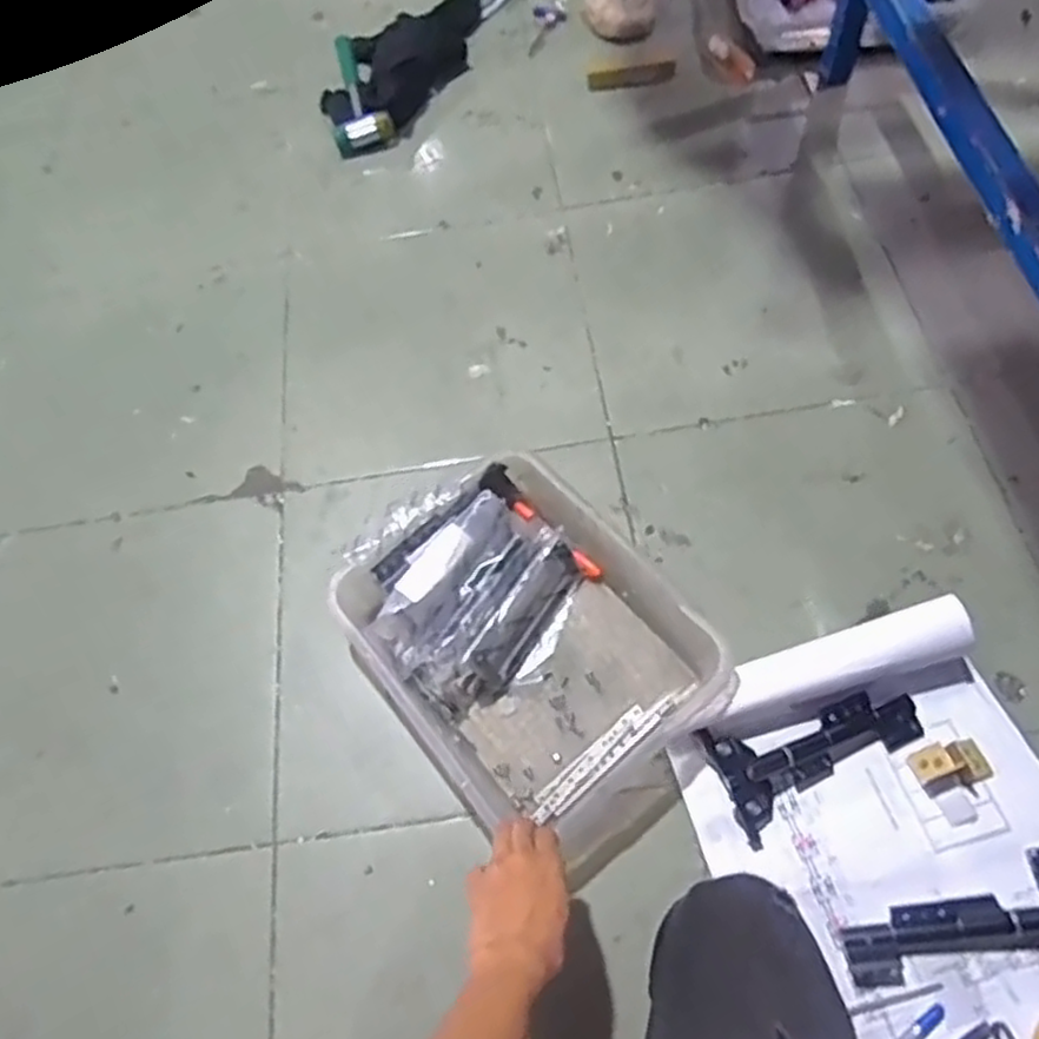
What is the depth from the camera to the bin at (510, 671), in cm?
79.5
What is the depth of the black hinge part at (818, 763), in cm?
76.6
